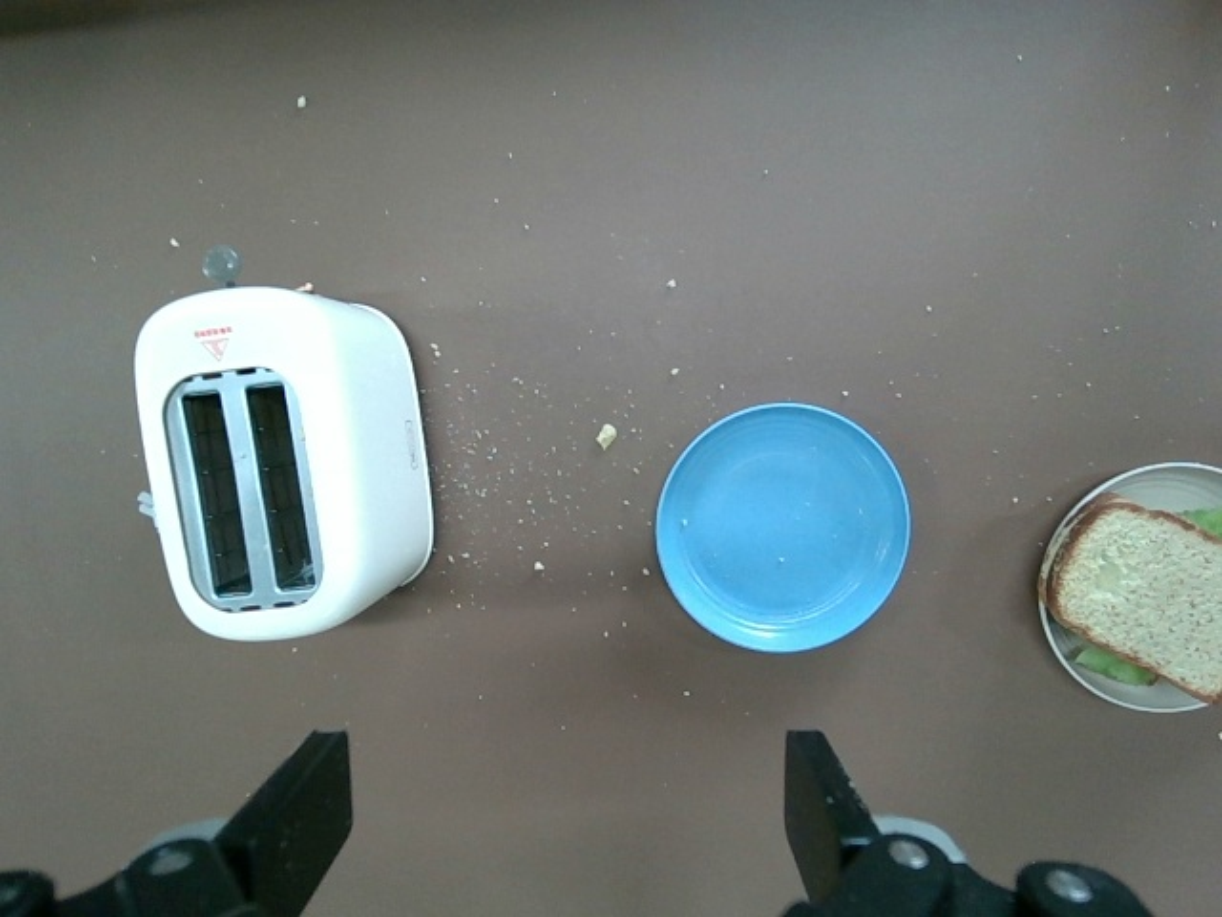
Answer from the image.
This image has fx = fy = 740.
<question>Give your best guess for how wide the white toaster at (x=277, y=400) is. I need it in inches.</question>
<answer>7.4</answer>
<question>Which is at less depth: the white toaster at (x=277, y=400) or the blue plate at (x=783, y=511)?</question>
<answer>white toaster</answer>
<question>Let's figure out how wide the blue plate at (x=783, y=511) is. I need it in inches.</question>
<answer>7.7</answer>
